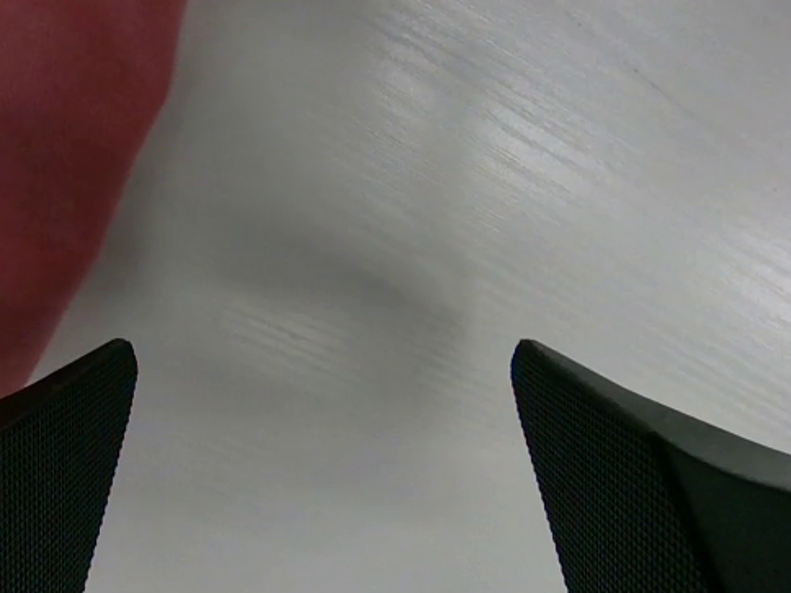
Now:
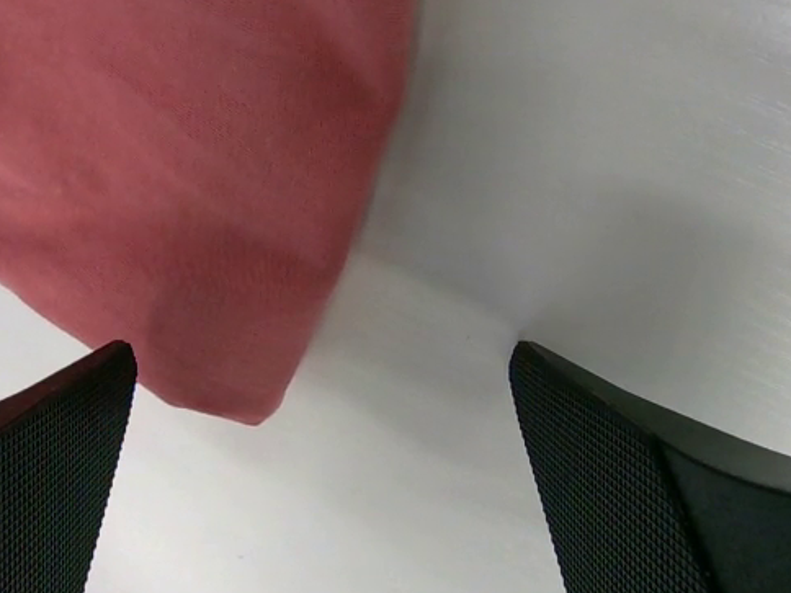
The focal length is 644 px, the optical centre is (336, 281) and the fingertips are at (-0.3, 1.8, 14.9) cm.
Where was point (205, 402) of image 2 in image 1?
out of view
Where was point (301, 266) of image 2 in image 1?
[56, 249]
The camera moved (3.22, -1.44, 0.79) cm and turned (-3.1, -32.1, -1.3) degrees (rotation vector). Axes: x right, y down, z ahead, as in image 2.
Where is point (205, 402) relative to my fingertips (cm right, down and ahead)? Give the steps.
In image 1: out of view, so can't triangulate
Depth ≈ 17.4 cm
Right of the camera = (x - centre x) · depth / focal length = (205 - 336) · 17.4 / 644 = -3.5 cm
Down from the camera = (y - centre y) · depth / focal length = (402 - 281) · 17.4 / 644 = 3.3 cm
Offset = (right, down, depth) - fingertips = (-3.5, 3.3, 17.4) - (-0.3, 1.8, 14.9) = (-3.2, 1.5, 2.5) cm
Between the fingers? no
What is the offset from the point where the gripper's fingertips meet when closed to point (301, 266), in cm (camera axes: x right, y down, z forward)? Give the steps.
In image 1: (56, 249)
Lens distortion: small
Without the rotation = (56, 249) rotated by (3.1, 32.1, 1.3) degrees = (434, 215)
Shift in x = 434 - 301 = 133 px
Pixels from centre = 434 - 336 = 98 px
Depth = (focal length · move right - pixels from centre · move ahead) / shift = (644 · 3.22 - 98 · 0.79) / 133 = (2073.68 - 77.42) / 133 = 1996.26 / 133 = 15.0 cm
Right of the camera = (x - centre x) · depth / focal length = (301 - 336) · 15.0 / 644 = -0.8 cm
Down from the camera = (y - centre y) · depth / focal length = (266 - 281) · 15.0 / 644 = -0.3 cm
Offset = (right, down, depth) - fingertips = (-0.8, -0.3, 15.0) - (-0.3, 1.8, 14.9) = (-0.5, -2.1, 0.1) cm
Between the fingers? no
